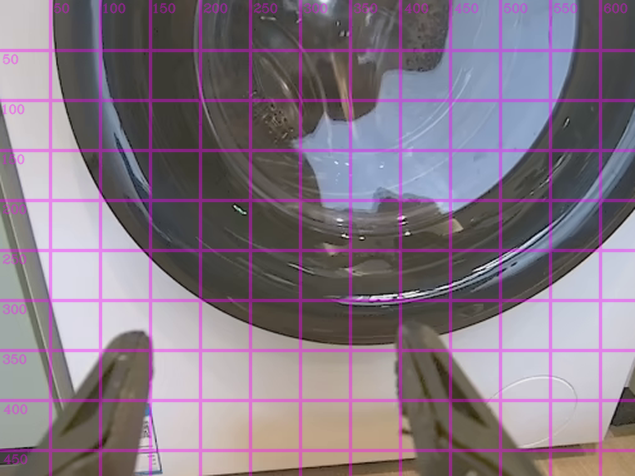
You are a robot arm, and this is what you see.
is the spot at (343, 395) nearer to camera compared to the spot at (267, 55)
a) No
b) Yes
a)

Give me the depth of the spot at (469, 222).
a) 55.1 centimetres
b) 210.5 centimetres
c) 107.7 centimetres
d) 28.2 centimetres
a)

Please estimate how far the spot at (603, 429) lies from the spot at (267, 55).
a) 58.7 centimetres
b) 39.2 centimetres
a)

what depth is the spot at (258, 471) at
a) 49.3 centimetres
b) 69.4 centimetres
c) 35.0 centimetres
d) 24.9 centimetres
b)

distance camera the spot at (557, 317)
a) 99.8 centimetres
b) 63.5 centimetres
b)

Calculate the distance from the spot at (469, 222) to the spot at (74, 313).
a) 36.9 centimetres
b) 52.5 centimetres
a)

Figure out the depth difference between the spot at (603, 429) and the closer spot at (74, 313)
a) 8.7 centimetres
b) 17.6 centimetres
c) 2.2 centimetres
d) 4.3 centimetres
b)

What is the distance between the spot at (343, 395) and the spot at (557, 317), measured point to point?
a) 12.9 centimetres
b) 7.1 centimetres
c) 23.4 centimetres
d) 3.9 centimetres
c)

